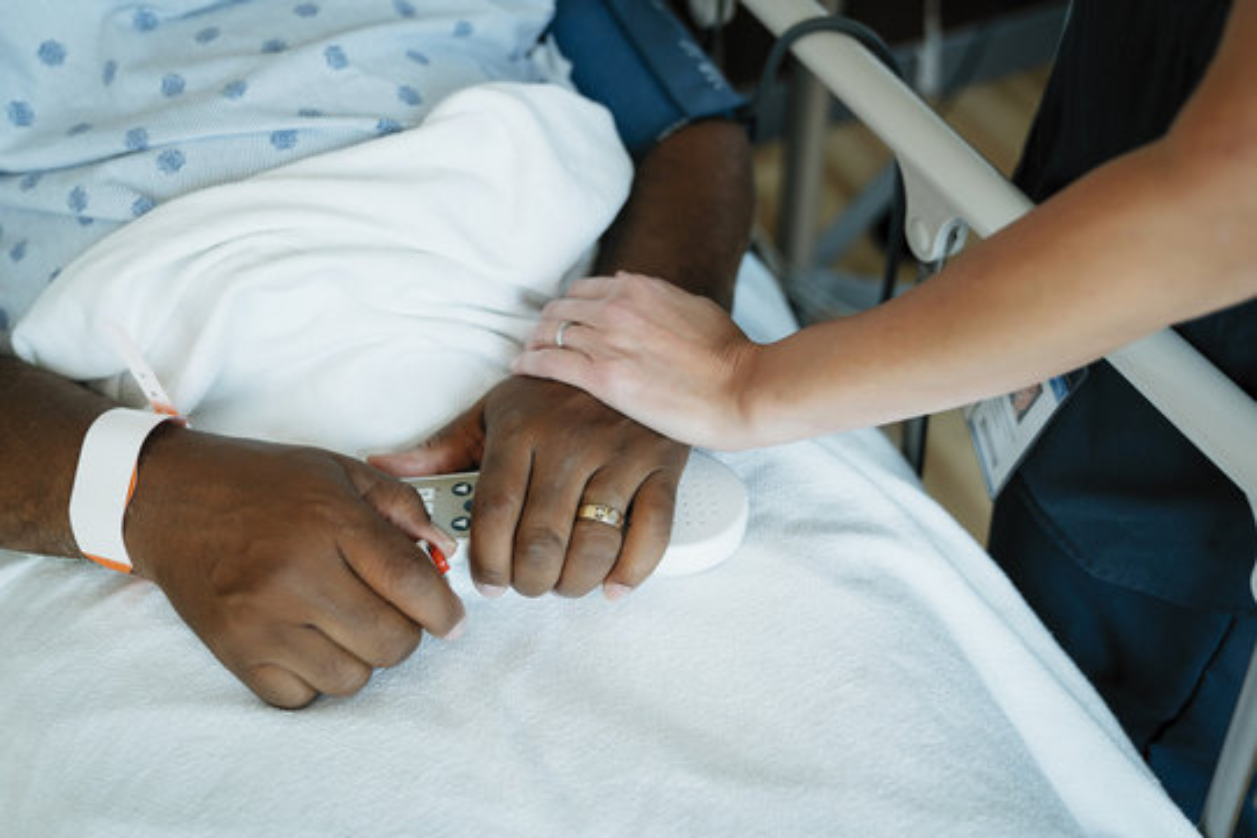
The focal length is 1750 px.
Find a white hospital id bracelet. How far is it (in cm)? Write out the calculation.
Position in the image: (108, 483)
Edges: (91, 559), (124, 408)
Size in the image = √((124 - 91)² + (559 - 408)²) = 155 px
Real size ≈ 8.0 cm
Depth = focal length · real size / size in the image = 1750 · 8.0 / 155 = 90.3 cm
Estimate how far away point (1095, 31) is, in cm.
99.8
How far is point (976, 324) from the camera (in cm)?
80.3
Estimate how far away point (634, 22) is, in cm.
120.1
